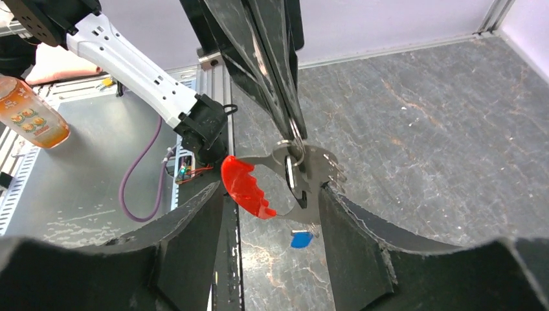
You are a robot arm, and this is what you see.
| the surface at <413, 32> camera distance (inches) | 30.1 |
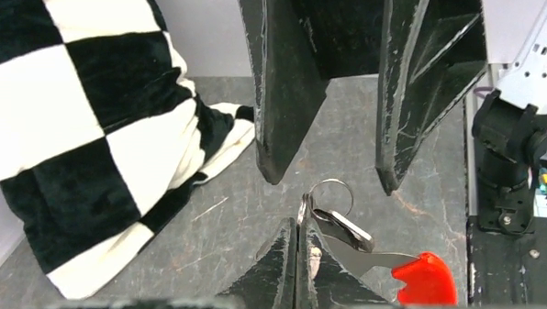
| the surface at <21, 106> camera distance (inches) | 21.9 |
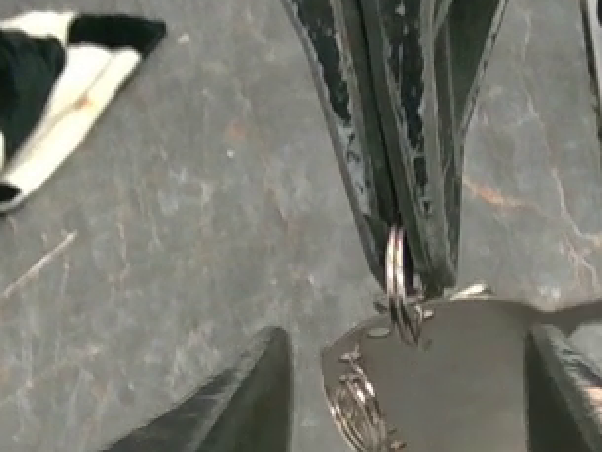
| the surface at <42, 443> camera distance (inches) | 20.9 |
